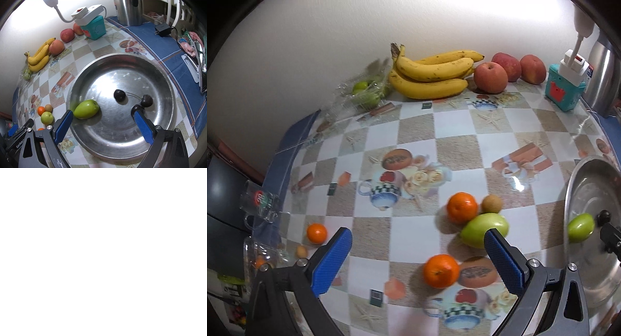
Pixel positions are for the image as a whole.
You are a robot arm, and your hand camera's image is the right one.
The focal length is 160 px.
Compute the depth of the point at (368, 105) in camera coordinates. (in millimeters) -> 330 mm
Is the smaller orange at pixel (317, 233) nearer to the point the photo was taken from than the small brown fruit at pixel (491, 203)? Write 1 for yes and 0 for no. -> 0
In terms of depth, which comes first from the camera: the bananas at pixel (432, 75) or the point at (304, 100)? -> the bananas at pixel (432, 75)
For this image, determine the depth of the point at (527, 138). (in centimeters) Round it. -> 21 cm
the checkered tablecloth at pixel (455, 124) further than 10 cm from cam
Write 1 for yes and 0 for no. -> 1
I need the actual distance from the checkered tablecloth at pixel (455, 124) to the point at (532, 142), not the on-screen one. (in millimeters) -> 137 mm
